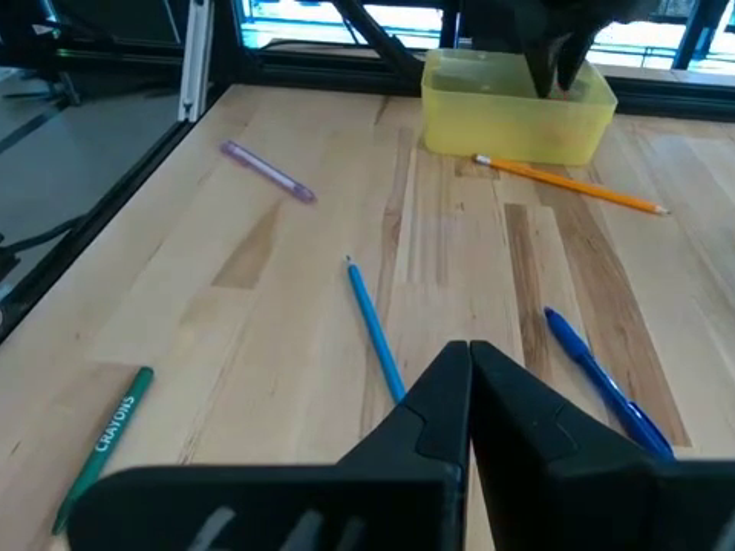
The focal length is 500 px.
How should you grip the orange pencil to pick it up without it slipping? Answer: Across the middle of its shaft, gently
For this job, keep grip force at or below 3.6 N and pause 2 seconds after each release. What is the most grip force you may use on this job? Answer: 3.6 N
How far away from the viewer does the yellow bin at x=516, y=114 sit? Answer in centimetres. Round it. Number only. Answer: 45
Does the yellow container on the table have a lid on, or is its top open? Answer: Its top is open
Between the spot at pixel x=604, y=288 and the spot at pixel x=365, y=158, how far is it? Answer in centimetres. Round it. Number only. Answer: 26
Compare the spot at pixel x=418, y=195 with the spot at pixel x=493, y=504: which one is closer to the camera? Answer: spot at pixel x=493, y=504
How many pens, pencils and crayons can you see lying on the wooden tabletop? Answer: Five
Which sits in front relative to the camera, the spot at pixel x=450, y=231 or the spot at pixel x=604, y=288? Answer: spot at pixel x=604, y=288
